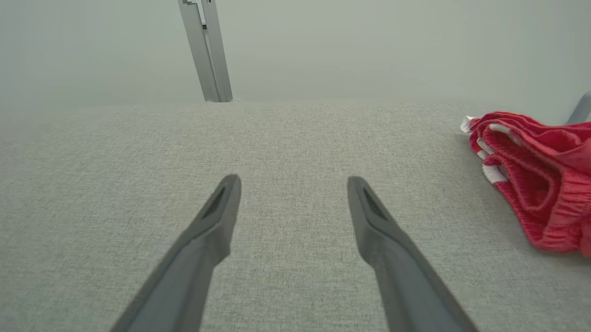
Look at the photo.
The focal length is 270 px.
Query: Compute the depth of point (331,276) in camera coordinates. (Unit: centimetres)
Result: 17.6
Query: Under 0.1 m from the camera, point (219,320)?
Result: no
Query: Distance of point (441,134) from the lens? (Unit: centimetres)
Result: 30.5
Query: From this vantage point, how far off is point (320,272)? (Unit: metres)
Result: 0.178
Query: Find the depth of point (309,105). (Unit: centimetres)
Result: 38.1
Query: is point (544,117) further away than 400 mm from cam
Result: yes
